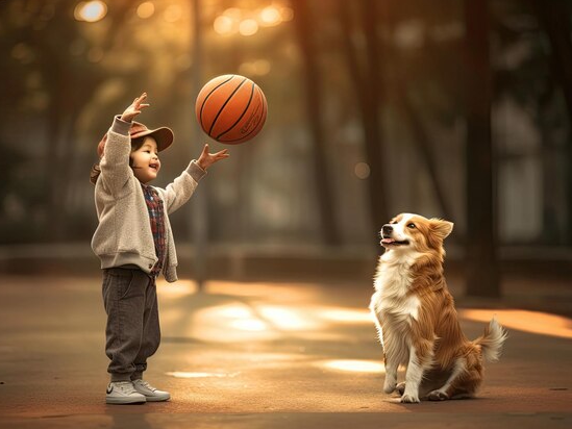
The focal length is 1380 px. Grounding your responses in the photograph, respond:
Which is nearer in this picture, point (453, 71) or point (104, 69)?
point (453, 71)

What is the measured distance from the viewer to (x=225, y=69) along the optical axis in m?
44.7

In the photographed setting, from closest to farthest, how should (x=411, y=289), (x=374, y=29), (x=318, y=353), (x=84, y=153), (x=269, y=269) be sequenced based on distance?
(x=411, y=289) → (x=318, y=353) → (x=374, y=29) → (x=269, y=269) → (x=84, y=153)

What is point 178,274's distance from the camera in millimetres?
31369

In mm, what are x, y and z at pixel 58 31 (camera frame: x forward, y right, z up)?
(41418, -6814, 5486)

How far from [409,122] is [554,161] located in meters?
3.85

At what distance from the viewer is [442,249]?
10.3m

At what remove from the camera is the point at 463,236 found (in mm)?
39264

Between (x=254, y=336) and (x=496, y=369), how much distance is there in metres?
4.10

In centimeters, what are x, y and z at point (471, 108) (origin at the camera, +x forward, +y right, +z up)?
(2243, 301, 172)

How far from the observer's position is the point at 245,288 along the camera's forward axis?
2544 centimetres

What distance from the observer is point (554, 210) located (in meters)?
33.2

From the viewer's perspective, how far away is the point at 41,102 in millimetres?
43354

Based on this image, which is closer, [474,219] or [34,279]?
[474,219]

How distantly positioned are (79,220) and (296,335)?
33.9m

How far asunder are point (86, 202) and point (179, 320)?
32581 millimetres

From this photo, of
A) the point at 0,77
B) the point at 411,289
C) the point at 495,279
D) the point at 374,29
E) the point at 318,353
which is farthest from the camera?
the point at 0,77

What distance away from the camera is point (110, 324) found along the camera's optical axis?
32.5 ft

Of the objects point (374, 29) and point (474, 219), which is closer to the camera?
point (474, 219)

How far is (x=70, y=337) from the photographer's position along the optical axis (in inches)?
622

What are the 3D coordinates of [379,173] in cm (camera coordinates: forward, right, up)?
(2725, 185, 81)

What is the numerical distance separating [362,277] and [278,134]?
25.0m

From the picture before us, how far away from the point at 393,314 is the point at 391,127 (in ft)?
115
